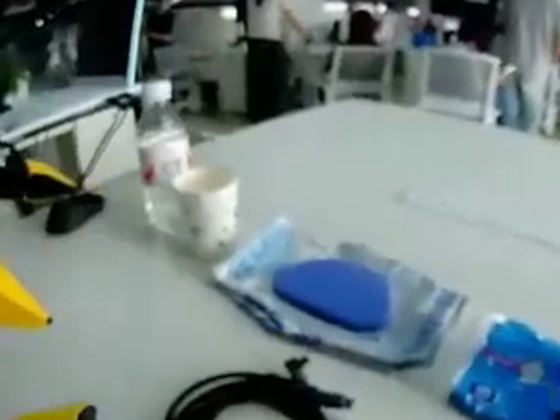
1. For this image, is the camera closer to the point at 500,192 or not, when compared with the point at 284,98?
Yes
2. For this image, is the camera closer to the point at 437,380 or not, when compared with the point at 489,229?
Yes
3. For this image, is the camera closer to the point at 325,205 or not, when compared with the point at 535,91?
Yes
